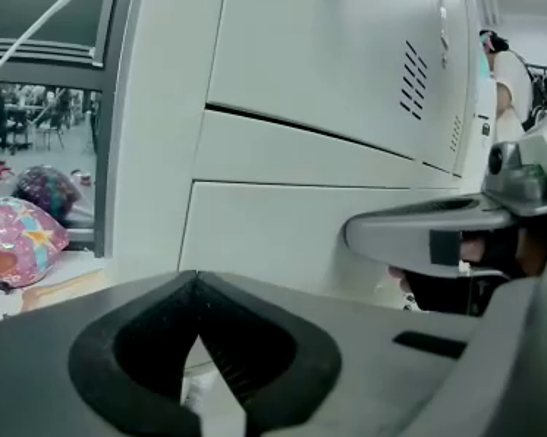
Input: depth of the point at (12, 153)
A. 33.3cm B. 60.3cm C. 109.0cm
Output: B
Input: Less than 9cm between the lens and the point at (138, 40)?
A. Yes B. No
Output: A
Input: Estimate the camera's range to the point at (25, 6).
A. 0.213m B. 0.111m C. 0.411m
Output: A
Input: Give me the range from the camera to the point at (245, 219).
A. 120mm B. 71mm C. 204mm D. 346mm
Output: A
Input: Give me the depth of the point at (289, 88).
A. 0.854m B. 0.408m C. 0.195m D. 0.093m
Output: D
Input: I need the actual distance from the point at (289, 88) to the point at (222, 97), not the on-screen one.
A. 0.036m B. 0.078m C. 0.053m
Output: A
